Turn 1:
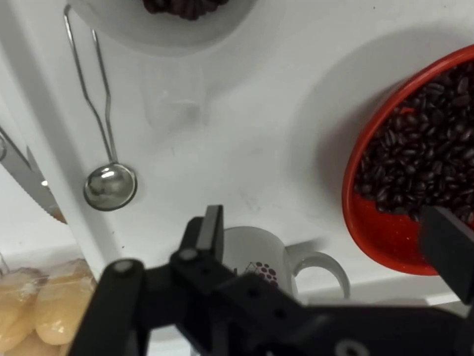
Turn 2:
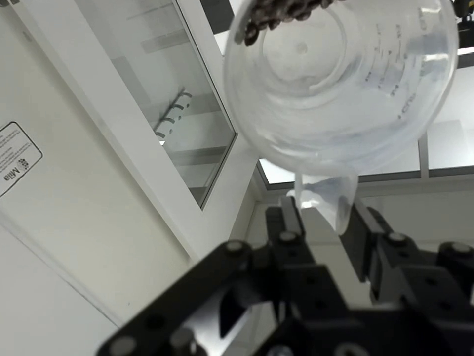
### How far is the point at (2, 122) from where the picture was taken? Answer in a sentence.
The point at (2, 122) has a depth from the camera of 151.2 cm.

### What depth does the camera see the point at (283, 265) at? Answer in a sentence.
Relative to the camera, the point at (283, 265) sits at a depth of 10.9 cm.

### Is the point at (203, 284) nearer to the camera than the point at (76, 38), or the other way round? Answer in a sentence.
Out of the point at (76, 38) and the point at (203, 284), closest to the camera is the point at (203, 284).

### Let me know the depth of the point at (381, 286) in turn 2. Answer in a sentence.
The estimated depth of the point at (381, 286) in turn 2 from the camera is 11.3 cm.

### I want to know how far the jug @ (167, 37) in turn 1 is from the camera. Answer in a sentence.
The jug @ (167, 37) in turn 1 has a depth from the camera of 22.5 cm.

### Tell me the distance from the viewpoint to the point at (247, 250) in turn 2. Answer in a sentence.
The point at (247, 250) in turn 2 has a depth from the camera of 11.9 cm.

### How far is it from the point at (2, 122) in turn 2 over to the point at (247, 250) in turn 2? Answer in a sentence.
The distance from the point at (2, 122) in turn 2 to the point at (247, 250) in turn 2 is 170.9 cm.

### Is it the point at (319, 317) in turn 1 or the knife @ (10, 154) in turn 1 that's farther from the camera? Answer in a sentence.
Of the point at (319, 317) in turn 1 and the knife @ (10, 154) in turn 1, the more distant from the viewpoint is the knife @ (10, 154) in turn 1.

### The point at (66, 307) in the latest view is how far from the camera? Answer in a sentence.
The point at (66, 307) in the latest view appears at a camera distance of 159.4 cm.

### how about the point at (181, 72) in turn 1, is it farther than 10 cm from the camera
yes

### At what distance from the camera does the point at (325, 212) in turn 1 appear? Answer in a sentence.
The estimated depth of the point at (325, 212) in turn 1 from the camera is 29.2 cm.

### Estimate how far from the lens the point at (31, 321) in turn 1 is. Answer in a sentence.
The distance from the camera to the point at (31, 321) in turn 1 is 28.0 cm.

